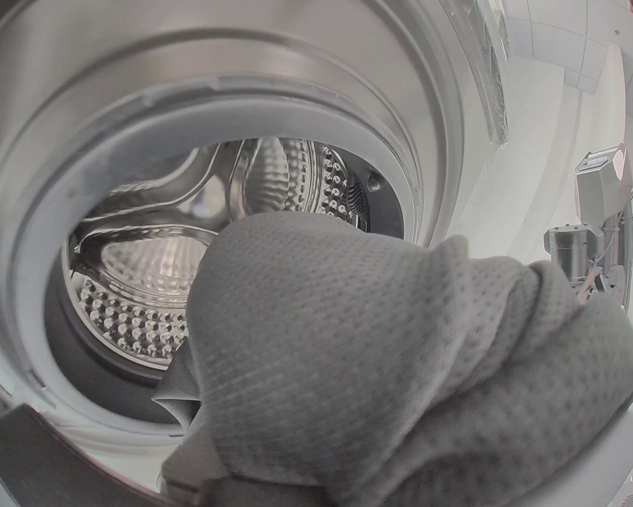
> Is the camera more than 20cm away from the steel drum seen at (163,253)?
yes
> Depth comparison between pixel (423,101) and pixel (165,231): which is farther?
pixel (165,231)
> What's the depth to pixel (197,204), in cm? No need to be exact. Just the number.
32
